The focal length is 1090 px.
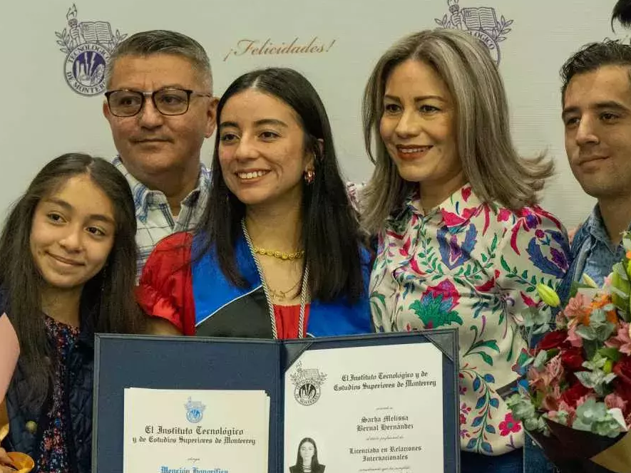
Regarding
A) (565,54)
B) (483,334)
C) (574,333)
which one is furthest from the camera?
(565,54)

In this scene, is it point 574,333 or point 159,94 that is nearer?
point 574,333

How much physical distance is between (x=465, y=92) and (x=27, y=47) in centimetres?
173

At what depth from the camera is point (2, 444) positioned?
2506 mm

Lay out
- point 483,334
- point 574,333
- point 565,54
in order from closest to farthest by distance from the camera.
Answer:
point 574,333, point 483,334, point 565,54

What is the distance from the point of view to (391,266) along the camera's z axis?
104 inches

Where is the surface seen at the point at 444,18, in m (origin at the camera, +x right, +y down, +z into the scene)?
(0.40, -0.68, 3.37)

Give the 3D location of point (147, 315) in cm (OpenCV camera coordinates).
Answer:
(-41, 19, 270)

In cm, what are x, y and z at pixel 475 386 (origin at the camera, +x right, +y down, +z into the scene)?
(37, 34, 248)

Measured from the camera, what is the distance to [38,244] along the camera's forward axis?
8.76 feet

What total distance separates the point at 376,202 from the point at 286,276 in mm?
301

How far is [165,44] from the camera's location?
335 cm

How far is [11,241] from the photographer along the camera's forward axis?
273 centimetres

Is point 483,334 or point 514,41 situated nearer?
point 483,334

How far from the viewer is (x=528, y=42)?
3.35m

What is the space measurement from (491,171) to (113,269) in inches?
37.9

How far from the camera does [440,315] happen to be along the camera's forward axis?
8.18 ft

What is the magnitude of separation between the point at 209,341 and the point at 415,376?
439 mm

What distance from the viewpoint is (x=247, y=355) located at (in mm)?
2314

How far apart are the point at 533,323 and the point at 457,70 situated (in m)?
0.81

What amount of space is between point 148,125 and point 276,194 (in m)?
0.71

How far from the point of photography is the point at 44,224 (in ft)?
8.80

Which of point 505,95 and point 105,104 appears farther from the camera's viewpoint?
point 105,104
